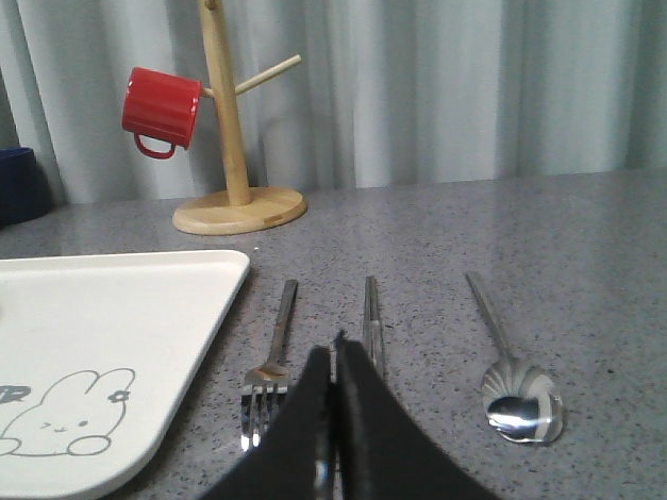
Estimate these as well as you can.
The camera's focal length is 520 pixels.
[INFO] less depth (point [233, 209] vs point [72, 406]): point [72, 406]
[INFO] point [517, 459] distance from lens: 23.3 centimetres
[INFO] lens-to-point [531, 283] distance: 38.8 centimetres
